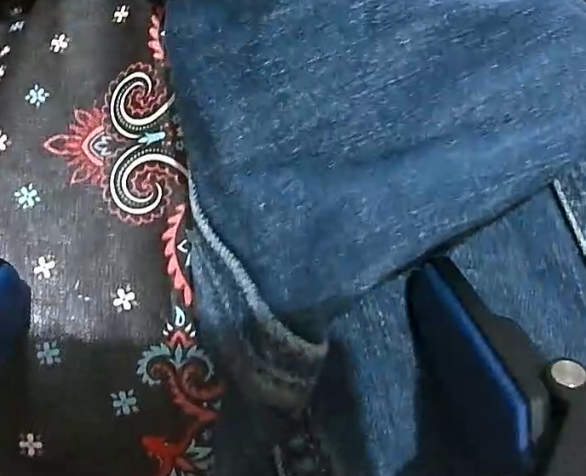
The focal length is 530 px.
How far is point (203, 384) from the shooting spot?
11.9 centimetres

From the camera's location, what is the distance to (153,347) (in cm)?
12.0

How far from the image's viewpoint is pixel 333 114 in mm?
105

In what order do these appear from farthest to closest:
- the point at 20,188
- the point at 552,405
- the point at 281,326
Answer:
the point at 20,188, the point at 281,326, the point at 552,405

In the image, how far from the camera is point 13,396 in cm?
10.9

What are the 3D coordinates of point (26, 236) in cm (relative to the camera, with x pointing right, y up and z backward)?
(-6.7, -0.2, -12.2)

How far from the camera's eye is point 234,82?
0.110m

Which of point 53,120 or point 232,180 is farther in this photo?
point 53,120

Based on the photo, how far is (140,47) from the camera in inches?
5.56

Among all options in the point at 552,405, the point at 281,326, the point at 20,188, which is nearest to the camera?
the point at 552,405

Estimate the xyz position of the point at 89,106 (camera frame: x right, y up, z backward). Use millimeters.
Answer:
(-58, 36, -137)

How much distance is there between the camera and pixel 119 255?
0.125 meters

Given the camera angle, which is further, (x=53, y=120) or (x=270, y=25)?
(x=53, y=120)

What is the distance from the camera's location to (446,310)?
9.5cm

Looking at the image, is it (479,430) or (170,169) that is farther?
(170,169)

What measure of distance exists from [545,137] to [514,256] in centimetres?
2.7

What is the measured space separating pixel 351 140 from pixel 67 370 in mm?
83

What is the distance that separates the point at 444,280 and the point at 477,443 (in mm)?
32

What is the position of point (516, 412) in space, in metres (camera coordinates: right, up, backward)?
(0.035, -0.029, -0.075)

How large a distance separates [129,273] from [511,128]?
9.5cm

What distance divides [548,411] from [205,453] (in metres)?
0.075

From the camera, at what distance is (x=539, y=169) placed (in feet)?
0.343

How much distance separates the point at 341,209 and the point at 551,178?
5.1 cm
